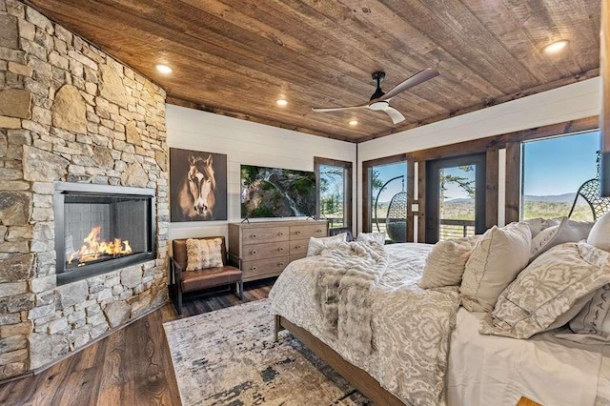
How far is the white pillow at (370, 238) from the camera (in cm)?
321.9
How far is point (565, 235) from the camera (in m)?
1.664
